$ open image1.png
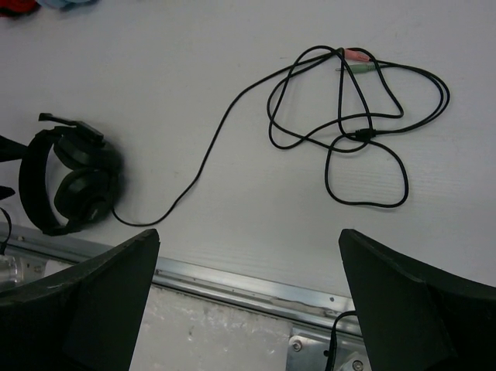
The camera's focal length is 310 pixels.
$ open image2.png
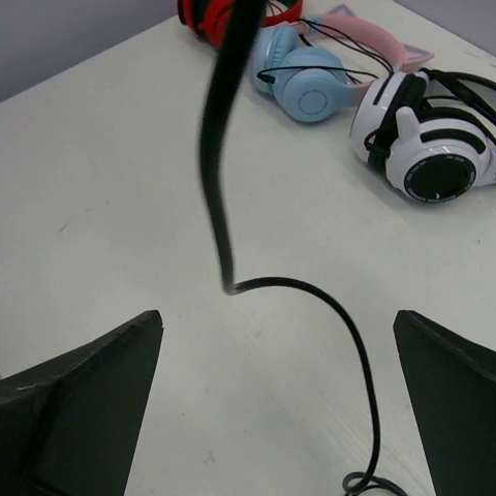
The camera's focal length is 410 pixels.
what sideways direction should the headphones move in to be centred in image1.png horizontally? right
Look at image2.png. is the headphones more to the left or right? right
